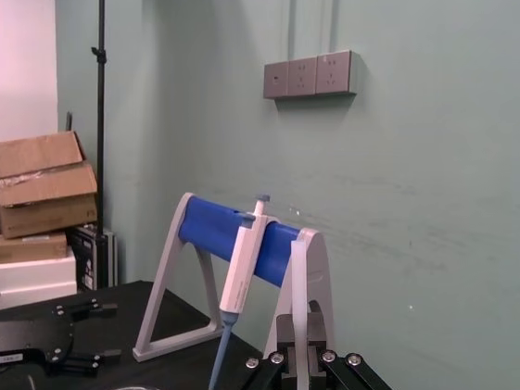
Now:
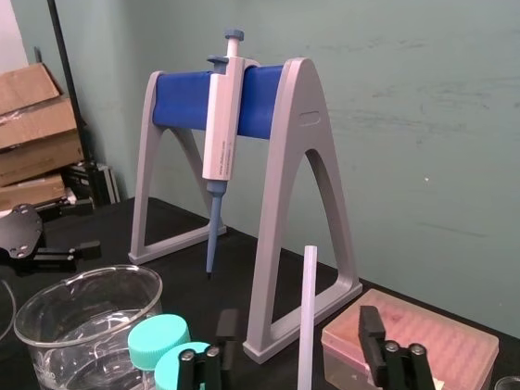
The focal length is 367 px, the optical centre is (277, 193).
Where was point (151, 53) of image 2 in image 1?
[176, 143]
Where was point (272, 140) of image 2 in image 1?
[282, 290]
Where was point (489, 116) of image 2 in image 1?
[467, 263]
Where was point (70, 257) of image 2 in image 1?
[95, 365]
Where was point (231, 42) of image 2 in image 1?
[259, 202]
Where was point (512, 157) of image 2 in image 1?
[485, 302]
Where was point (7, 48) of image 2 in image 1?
[42, 108]
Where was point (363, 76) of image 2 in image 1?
[362, 206]
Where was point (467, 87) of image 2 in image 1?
[450, 234]
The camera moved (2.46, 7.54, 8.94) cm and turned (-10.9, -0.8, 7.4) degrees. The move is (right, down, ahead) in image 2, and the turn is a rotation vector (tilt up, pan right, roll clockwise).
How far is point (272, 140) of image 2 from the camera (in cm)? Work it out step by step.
Same point in image 1: (282, 290)
Lens distortion: small
Without the rotation = (282, 290) rotated by (10.9, 0.8, -7.4) degrees = (295, 217)
Disparity in y = 217 - 140 = 77 px
Pixels from centre = 217 - 193 = 24 px
Depth = (focal length * move down - pixels from centre * move ahead) / disparity = (367 * 7.54 - 24 * 8.94) / 77 = (2767.18 - 214.56) / 77 = 2552.62 / 77 = 33.2 cm
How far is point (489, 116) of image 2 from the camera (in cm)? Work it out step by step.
Same point in image 1: (467, 263)
Lens distortion: small
Without the rotation = (467, 263) rotated by (10.9, 0.8, -7.4) degrees = (474, 168)
Disparity in y = 168 - 116 = 52 px
Pixels from centre = 168 - 193 = -25 px
Depth = (focal length * move down - pixels from centre * move ahead) / disparity = (367 * 7.54 - (-25) * 8.94) / 52 = (2767.18 - (-223.5)) / 52 = 2990.68 / 52 = 57.5 cm
